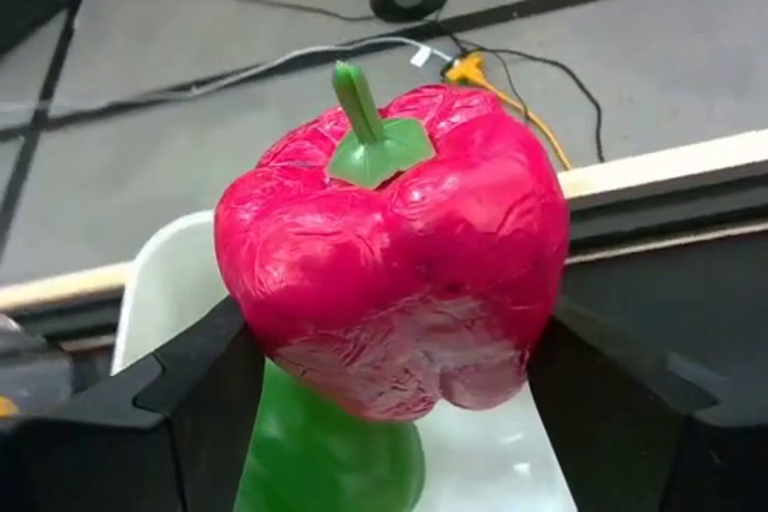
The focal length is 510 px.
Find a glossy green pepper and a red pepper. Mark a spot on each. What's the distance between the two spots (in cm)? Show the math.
Glossy green pepper: at (334, 463), depth ≈ 14.0 cm
Red pepper: at (393, 263), depth ≈ 7.8 cm
Offset in the image plane ≈ 6.1 cm
Depth offset = 14.0 - 7.8 = 6.2 cm
Total distance = √(offset in the image plane² + depth offset²) = √(6.1² + 6.2²) = 8.7 cm
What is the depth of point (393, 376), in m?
0.099
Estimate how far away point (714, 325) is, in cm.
19.7
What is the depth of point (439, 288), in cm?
7.9
